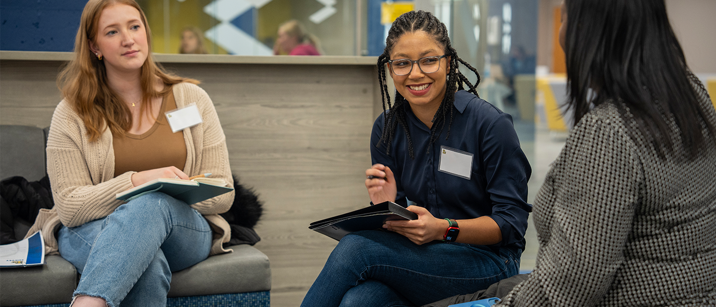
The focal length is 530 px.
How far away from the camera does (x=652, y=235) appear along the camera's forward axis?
83 cm

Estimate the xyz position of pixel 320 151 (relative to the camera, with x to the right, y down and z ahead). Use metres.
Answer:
(-0.17, -0.01, 2.51)

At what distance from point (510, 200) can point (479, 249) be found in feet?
0.48

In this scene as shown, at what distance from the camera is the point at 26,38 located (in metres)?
2.24

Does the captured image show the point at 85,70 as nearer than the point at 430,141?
No

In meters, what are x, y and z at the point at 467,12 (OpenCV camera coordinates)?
(0.53, -0.69, 2.61)

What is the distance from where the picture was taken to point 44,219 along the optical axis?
73.5 inches

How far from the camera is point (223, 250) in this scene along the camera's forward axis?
1.85m

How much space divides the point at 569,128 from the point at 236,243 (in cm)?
135

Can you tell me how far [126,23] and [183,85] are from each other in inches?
11.3

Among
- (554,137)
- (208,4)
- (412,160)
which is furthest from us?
(554,137)

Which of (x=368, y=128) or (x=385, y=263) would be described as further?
(x=368, y=128)

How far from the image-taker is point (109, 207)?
5.67 ft

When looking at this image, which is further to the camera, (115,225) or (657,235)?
(115,225)

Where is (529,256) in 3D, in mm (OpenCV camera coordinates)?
(954, 573, 2973)

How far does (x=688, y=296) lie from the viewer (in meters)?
0.84

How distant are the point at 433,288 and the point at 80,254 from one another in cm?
113

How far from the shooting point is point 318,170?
2516mm

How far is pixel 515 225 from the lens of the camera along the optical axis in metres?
1.32

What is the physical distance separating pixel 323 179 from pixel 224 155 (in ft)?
2.21

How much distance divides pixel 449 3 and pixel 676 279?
1738 millimetres

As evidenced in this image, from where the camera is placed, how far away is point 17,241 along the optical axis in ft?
5.95

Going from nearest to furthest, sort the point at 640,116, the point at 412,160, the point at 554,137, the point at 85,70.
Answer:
the point at 640,116 → the point at 412,160 → the point at 85,70 → the point at 554,137
